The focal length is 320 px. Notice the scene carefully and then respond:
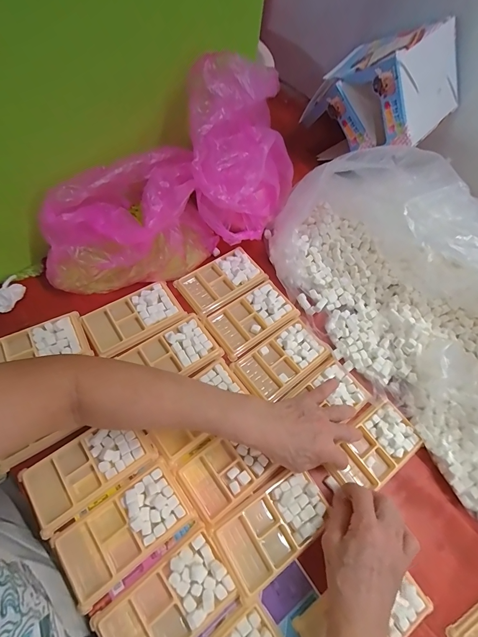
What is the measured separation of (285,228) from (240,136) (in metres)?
0.156

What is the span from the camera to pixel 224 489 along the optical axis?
0.389 m

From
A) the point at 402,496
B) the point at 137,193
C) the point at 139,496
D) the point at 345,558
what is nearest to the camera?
the point at 345,558

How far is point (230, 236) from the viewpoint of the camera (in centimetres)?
50.5

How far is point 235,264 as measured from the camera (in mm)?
549

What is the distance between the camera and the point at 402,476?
0.420m

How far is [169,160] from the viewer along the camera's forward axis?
0.473 m

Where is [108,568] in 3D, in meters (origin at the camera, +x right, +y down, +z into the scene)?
(-0.139, 0.267, 0.341)

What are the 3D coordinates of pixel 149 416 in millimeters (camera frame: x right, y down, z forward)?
(-90, 99, 324)

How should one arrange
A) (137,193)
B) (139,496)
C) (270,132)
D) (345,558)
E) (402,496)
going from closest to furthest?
1. (345,558)
2. (139,496)
3. (402,496)
4. (270,132)
5. (137,193)

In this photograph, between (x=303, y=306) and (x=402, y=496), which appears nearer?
(x=402, y=496)

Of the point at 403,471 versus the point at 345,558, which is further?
the point at 403,471

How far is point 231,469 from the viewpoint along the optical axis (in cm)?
39.4

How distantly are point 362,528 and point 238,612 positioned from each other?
0.156m

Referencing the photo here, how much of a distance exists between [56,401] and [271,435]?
0.213 meters

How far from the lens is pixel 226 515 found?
368 millimetres

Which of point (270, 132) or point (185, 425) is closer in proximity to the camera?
point (185, 425)

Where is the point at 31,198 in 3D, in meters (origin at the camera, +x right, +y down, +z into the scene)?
(-0.199, -0.115, 0.308)

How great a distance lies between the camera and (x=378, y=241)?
0.550 meters

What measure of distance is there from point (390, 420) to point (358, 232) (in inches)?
12.22

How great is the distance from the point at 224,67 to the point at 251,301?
0.330m

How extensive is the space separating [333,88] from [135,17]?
1.554 feet

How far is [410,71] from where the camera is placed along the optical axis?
0.510 meters
